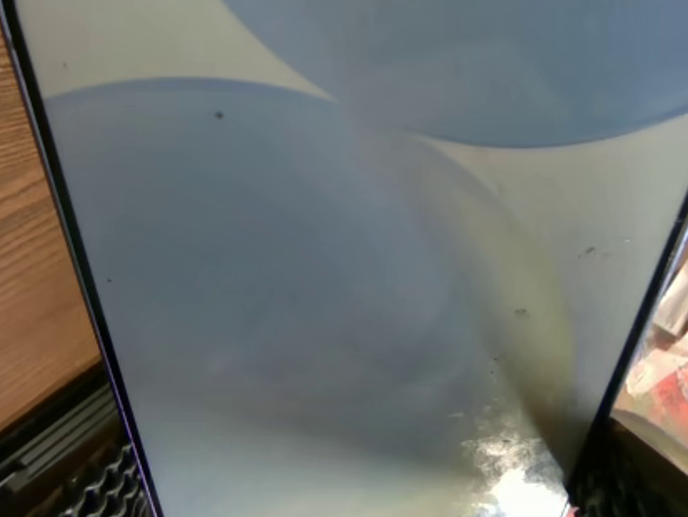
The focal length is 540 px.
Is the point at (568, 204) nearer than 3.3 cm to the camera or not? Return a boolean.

false

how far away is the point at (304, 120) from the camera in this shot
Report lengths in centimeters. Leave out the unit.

6

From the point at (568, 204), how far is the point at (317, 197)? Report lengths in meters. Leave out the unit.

0.03

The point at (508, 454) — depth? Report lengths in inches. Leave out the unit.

3

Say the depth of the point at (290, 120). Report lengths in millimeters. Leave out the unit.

61

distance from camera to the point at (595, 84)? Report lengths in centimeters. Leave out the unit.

6

